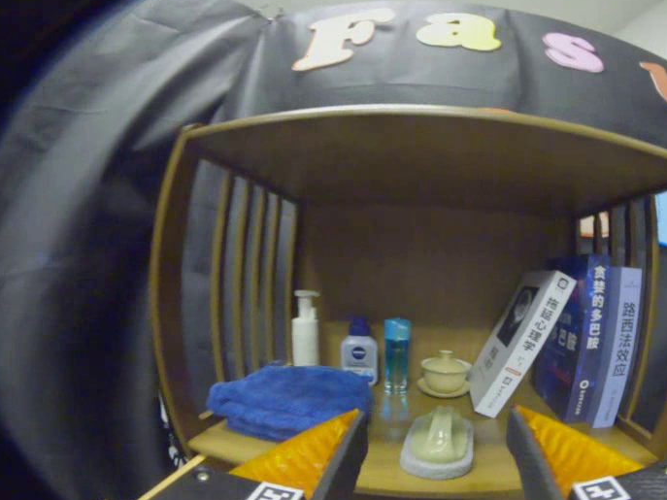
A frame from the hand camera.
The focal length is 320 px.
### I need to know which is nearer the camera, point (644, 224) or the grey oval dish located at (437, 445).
The grey oval dish located at (437, 445) is closer to the camera.

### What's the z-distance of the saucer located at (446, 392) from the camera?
It's 41.5 cm away.

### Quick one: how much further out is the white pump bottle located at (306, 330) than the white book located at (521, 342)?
Roughly 18.4 cm farther from the camera.

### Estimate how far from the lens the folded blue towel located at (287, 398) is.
The camera is 31.7 cm from the folded blue towel located at (287, 398).

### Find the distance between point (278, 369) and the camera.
Roughly 42.2 cm from the viewpoint.

